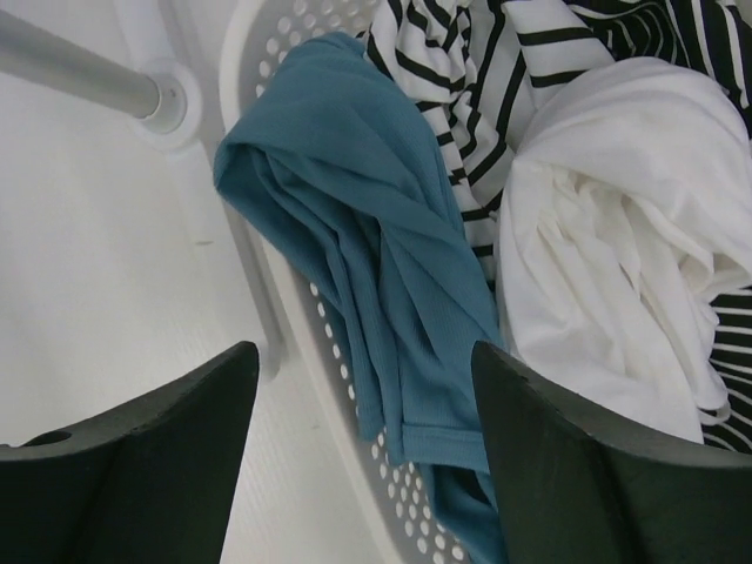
Is the basket at (267,28) to the left of the tool center point of the end effector? Answer: Yes.
If the camera-carrying gripper advances 5 inches, do the fingertips travel past the point even with the ribbed cloth at (330,165)? Answer: Yes.
is the robot's hand on the left or right of the ribbed cloth at (330,165) in this shot? Answer: Right.
In the image, should the basket at (267,28) move up or down to reach the ribbed cloth at (330,165)? Answer: Down.
